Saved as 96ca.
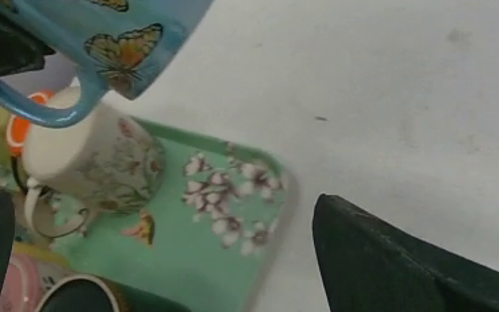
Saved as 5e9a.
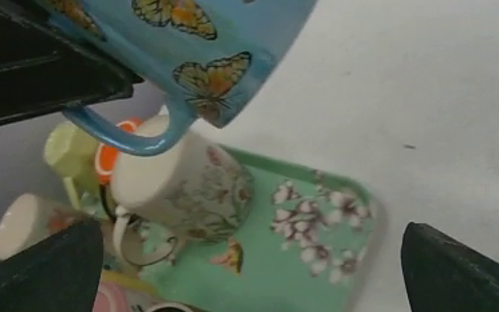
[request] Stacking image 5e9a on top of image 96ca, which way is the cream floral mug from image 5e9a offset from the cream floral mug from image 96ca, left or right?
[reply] Right.
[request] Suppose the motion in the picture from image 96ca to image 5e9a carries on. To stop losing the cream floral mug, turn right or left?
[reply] Right.
